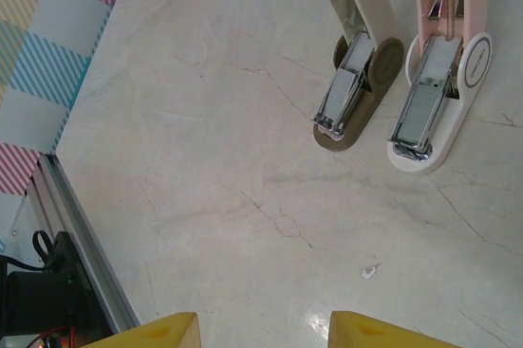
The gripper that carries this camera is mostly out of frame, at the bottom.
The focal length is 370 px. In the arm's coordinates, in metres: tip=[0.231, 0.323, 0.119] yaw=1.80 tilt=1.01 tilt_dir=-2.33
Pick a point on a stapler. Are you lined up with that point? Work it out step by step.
Stapler: pixel (452, 43)
Where the gripper would land, going straight down: (417, 323)
Error right in the picture ≈ 0.040 m
Error up in the picture ≈ 0.116 m
Picture right, in the arm's axes = (cos(yaw), sin(yaw)) = (cos(1.80), sin(1.80)) = (-0.227, 0.974)
Picture up, in the arm's axes = (-sin(yaw), cos(yaw)) = (-0.974, -0.227)
Move = error right × picture right + error up × picture up = 0.040 × (-0.227, 0.974) + 0.116 × (-0.974, -0.227) = (-0.122, 0.013) m
New position = tip + move = (0.231, 0.323) + (-0.122, 0.013) = (0.109, 0.336) m
Length of the move = √((-0.122)² + 0.013²) = 0.123 m
Lined up (within 0.02 m)? 0.123 ≥ 0.02, so no
